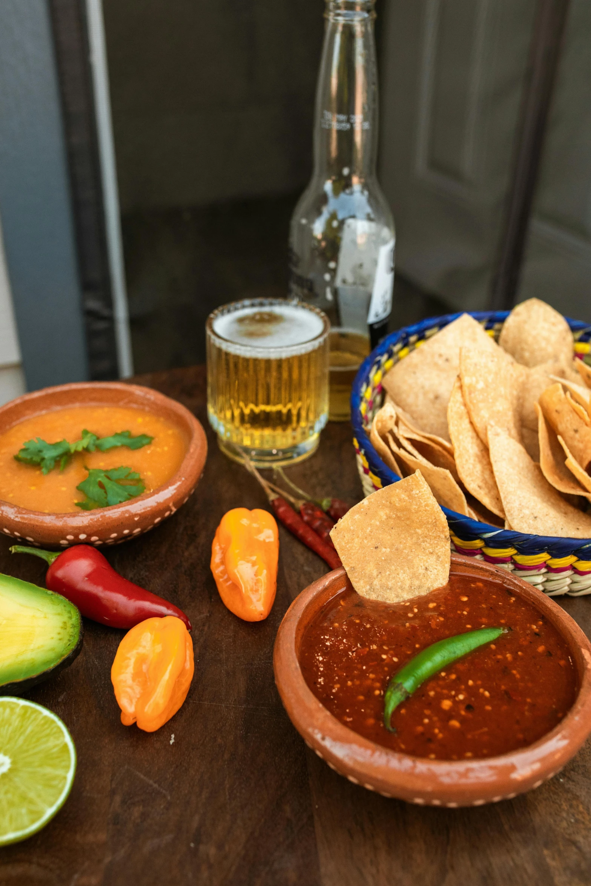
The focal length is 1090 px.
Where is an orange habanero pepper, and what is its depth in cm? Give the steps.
Pixel: (246, 562)
Edge pixels: (244, 508), (248, 620)
Apparent span = sqrt((248 - 244)^2 + (620 - 508)^2) = 112 px
True span: about 5.3 cm
Depth = focal length * true span / apparent span = 1090 * 5.3 / 112 = 51.6 cm
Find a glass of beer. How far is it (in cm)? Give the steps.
Pixel: (267, 378)
Edge pixels: (266, 299), (269, 465)
Apparent span = sqrt((269 - 266)^2 + (465 - 299)^2) = 166 px
True span: about 9.3 cm
Depth = focal length * true span / apparent span = 1090 * 9.3 / 166 = 61.1 cm
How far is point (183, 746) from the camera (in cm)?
44.7
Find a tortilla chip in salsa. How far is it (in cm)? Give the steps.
Pixel: (394, 541)
Edge pixels: (376, 598), (417, 471)
Apparent span = sqrt((417 - 376)^2 + (598 - 471)^2) = 133 px
True span: about 5.8 cm
Depth = focal length * true span / apparent span = 1090 * 5.8 / 133 = 47.5 cm
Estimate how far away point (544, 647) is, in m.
0.442
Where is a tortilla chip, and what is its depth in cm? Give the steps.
Pixel: (472, 454)
Edge pixels: (456, 378), (497, 515)
Apparent span = sqrt((497 - 456)^2 + (515 - 378)^2) = 143 px
True span: about 7.0 cm
Depth = focal length * true span / apparent span = 1090 * 7.0 / 143 = 53.4 cm
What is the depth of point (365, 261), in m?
0.631
